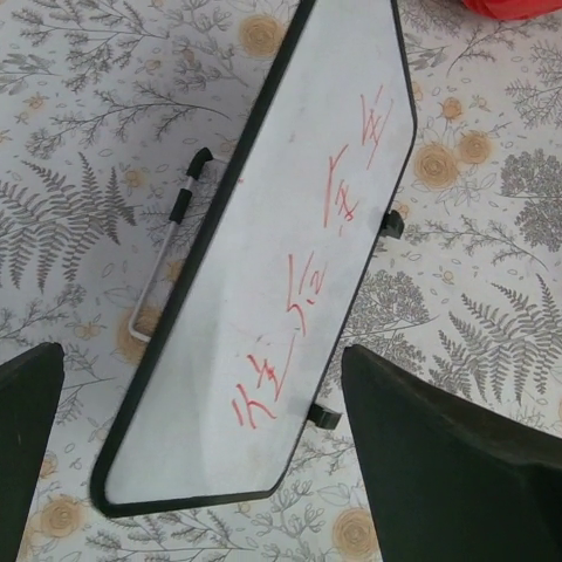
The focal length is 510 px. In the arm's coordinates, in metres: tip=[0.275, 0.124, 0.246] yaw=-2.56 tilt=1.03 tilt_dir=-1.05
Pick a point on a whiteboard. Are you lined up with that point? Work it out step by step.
Whiteboard: pixel (220, 395)
Where the gripper would land if lowered vertically: (189, 356)
Offset right in the picture: about 0.018 m
Offset up in the picture: about -0.018 m
Picture right, in the arm's axes = (cos(yaw), sin(yaw)) = (cos(-2.56), sin(-2.56)) = (-0.836, -0.549)
Picture up, in the arm's axes = (-sin(yaw), cos(yaw)) = (0.549, -0.836)
Move = offset right * picture right + offset up * picture up = 0.018 * (-0.836, -0.549) + (-0.018) * (0.549, -0.836) = (-0.025, 0.005) m
Goal = tip + move = (0.275, 0.124) + (-0.025, 0.005) = (0.250, 0.129) m
Distance to move = sqrt((-0.025)^2 + 0.005^2) = 0.025 m
Lined up (within 0.02 m)? 0.025 >= 0.02, so no
